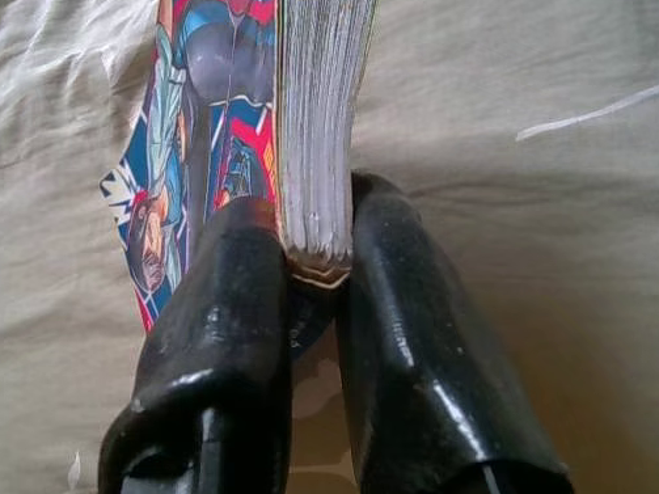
distance from camera to the point at (110, 286), in centimeters?
28.1 centimeters
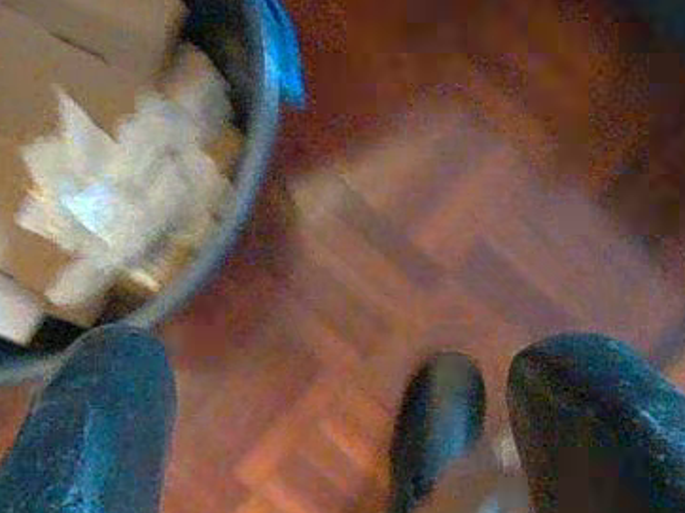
distance from camera to the point at (532, 387), in centimeters?
9.8 centimeters
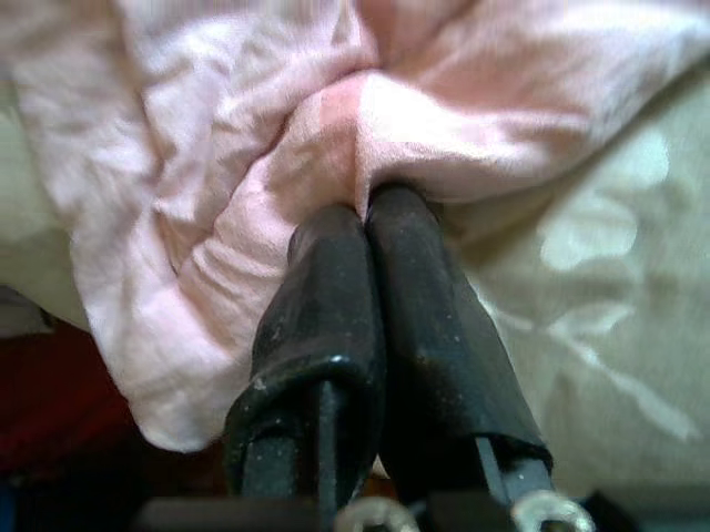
distance from camera to the point at (376, 210), in centimeters?
8.5 centimeters
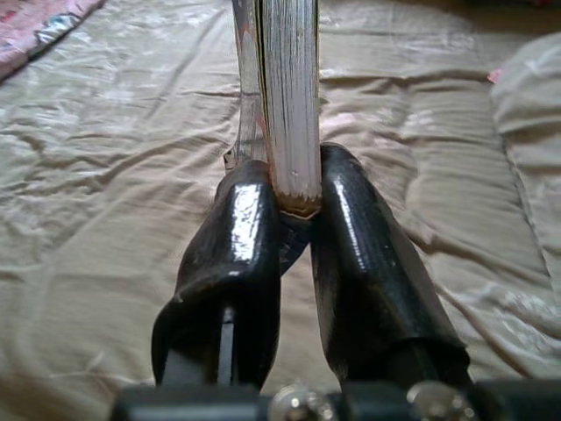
distance from camera to the point at (441, 133), in centimeters?
53.8 centimeters
